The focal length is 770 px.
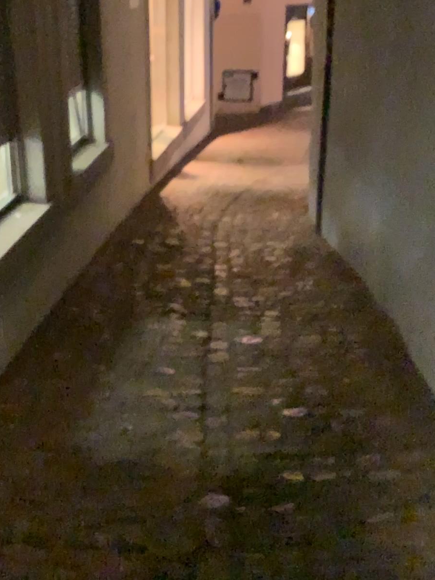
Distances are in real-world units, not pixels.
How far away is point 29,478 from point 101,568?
18.1 inches

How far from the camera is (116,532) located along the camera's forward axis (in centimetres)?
213

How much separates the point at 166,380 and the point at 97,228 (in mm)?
1914

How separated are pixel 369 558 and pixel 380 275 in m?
2.01

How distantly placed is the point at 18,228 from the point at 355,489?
176cm

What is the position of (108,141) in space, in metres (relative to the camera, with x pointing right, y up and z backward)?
(-0.70, 0.96, -4.91)

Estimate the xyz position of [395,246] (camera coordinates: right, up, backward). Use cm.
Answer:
(81, 20, -354)

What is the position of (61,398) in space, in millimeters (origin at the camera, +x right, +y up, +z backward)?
(-565, -390, -2839)

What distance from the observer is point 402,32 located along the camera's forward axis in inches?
131

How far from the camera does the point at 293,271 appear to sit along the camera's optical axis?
14.2ft

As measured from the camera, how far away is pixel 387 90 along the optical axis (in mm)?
3619

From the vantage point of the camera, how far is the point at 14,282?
3097mm

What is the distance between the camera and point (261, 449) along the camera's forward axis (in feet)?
8.34

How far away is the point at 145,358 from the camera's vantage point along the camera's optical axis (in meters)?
3.21

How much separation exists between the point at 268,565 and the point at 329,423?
75 centimetres

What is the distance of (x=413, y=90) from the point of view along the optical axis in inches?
127

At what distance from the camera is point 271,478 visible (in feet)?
7.81
